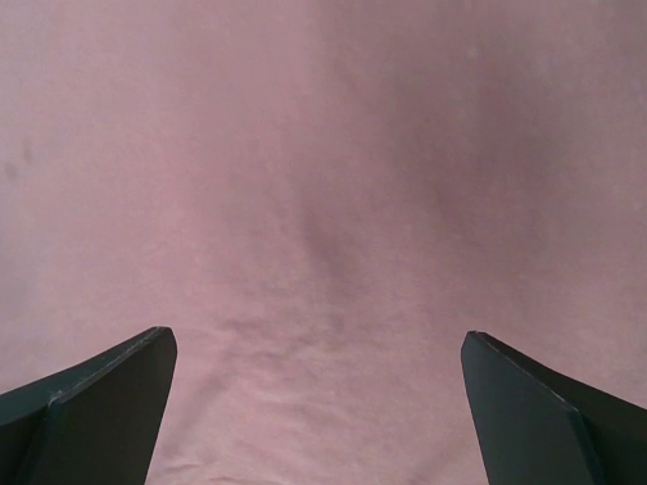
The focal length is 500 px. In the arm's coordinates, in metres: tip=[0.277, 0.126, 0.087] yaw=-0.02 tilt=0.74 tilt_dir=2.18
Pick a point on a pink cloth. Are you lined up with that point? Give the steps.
Pink cloth: at (324, 173)
Spot straight below the gripper: (398, 278)
Gap right in the picture ≈ -0.035 m
Gap up in the picture ≈ 0.041 m
Picture right, in the arm's axes = (cos(yaw), sin(yaw)) = (cos(-0.02), sin(-0.02)) = (1.000, -0.020)
Picture up, in the arm's axes = (-sin(yaw), cos(yaw)) = (0.020, 1.000)
Move = gap right · picture right + gap up · picture up = -0.035 · (1.000, -0.020) + 0.041 · (0.020, 1.000) = (-0.034, 0.042) m
New position = tip + move = (0.277, 0.126) + (-0.034, 0.042) = (0.243, 0.168) m
Distance to move = √((-0.034)² + 0.042²) = 0.054 m
Lined up (within 0.02 m)? 0.054 ≥ 0.02, so no
